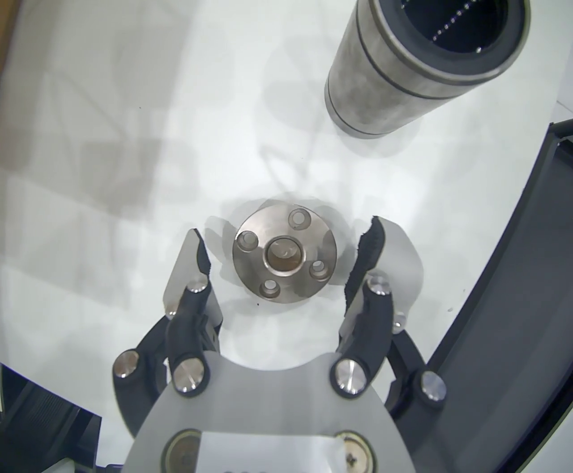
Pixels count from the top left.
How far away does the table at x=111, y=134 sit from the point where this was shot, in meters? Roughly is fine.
0.13m
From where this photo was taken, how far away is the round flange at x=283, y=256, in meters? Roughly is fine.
0.11m
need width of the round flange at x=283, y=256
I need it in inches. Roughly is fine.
2in
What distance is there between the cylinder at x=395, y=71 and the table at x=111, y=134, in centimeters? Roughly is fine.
16cm
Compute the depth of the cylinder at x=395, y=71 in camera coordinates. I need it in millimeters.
61mm
